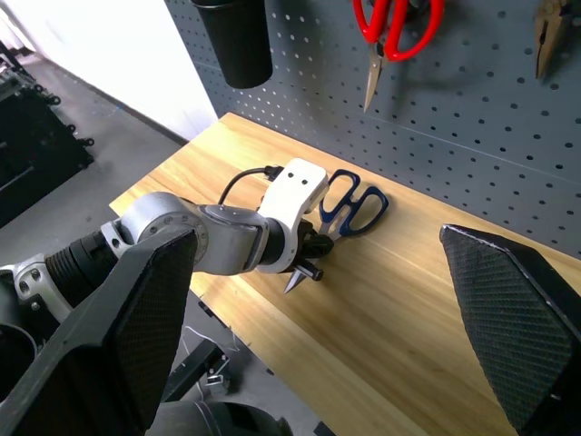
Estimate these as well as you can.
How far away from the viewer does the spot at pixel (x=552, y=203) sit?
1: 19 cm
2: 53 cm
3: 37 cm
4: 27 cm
3: 37 cm
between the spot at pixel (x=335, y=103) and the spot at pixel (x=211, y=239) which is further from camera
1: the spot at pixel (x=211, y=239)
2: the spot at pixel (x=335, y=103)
2: the spot at pixel (x=335, y=103)
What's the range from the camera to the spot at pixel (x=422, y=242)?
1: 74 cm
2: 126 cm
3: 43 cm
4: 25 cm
3: 43 cm
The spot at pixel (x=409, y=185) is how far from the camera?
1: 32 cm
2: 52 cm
2: 52 cm
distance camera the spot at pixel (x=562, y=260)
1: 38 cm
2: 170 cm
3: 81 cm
1: 38 cm
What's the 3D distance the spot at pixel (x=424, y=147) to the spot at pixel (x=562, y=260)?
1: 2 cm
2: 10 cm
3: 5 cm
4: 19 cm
4: 19 cm
